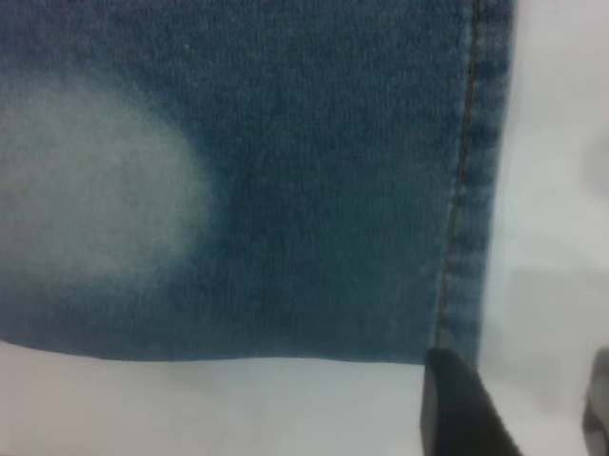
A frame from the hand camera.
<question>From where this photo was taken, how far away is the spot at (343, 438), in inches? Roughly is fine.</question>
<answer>Estimated at 10 inches.</answer>
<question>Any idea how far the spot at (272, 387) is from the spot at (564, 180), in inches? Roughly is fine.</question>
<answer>They're about 6 inches apart.</answer>
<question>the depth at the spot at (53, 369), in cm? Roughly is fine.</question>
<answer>Looks like 31 centimetres.</answer>
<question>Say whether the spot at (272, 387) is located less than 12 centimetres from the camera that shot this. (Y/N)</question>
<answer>N</answer>
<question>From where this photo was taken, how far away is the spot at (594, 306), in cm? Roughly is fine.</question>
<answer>About 20 centimetres.</answer>
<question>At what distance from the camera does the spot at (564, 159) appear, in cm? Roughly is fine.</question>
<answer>I'd estimate 20 centimetres.</answer>
